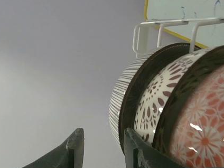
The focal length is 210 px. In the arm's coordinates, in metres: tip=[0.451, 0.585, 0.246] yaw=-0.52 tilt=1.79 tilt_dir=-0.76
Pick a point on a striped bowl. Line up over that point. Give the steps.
Striped bowl: at (119, 105)
Where the gripper would land: (116, 134)
Gap right in the picture ≈ 0.013 m
Gap up in the picture ≈ -0.015 m, ignoring height (the point only appears above the landing spot because of the viewpoint)
Picture right, in the arm's axes = (cos(yaw), sin(yaw)) = (cos(-0.52), sin(-0.52)) = (0.868, -0.497)
Picture up, in the arm's axes = (-sin(yaw), cos(yaw)) = (0.497, 0.868)
Move = gap right × picture right + gap up × picture up = 0.013 × (0.868, -0.497) + (-0.015) × (0.497, 0.868) = (0.004, -0.019) m
New position = tip + move = (0.451, 0.585) + (0.004, -0.019) = (0.455, 0.566) m
Distance to move = √(0.004² + (-0.019)²) = 0.019 m
Lined up already (within 0.02 m)? 0.019 < 0.02, so yes
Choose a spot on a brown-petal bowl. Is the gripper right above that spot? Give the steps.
Brown-petal bowl: at (160, 102)
Where the gripper would land: (116, 134)
Gap right in the picture ≈ -0.006 m, ignoring height (the point only appears right of the landing spot because of the viewpoint)
Gap up in the picture ≈ -0.036 m, ignoring height (the point only appears above the landing spot because of the viewpoint)
Picture right, in the arm's axes = (cos(yaw), sin(yaw)) = (cos(-0.52), sin(-0.52)) = (0.868, -0.497)
Picture up, in the arm's axes = (-sin(yaw), cos(yaw)) = (0.497, 0.868)
Move = gap right × picture right + gap up × picture up = -0.006 × (0.868, -0.497) + (-0.036) × (0.497, 0.868) = (-0.023, -0.028) m
New position = tip + move = (0.451, 0.585) + (-0.023, -0.028) = (0.428, 0.557) m
Distance to move = √((-0.023)² + (-0.028)²) = 0.036 m
Lined up (within 0.02 m)? 0.036 ≥ 0.02, so no
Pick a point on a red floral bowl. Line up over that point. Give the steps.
Red floral bowl: at (218, 123)
Where the gripper would land: (116, 134)
Gap right in the picture ≈ -0.032 m, ignoring height (the point only appears right of the landing spot because of the viewpoint)
Gap up in the picture ≈ -0.047 m, ignoring height (the point only appears above the landing spot because of the viewpoint)
Picture right, in the arm's axes = (cos(yaw), sin(yaw)) = (cos(-0.52), sin(-0.52)) = (0.868, -0.497)
Picture up, in the arm's axes = (-sin(yaw), cos(yaw)) = (0.497, 0.868)
Move = gap right × picture right + gap up × picture up = -0.032 × (0.868, -0.497) + (-0.047) × (0.497, 0.868) = (-0.051, -0.025) m
New position = tip + move = (0.451, 0.585) + (-0.051, -0.025) = (0.400, 0.560) m
Distance to move = √((-0.051)² + (-0.025)²) = 0.057 m
Lined up already (within 0.02 m)? 0.057 ≥ 0.02, so no
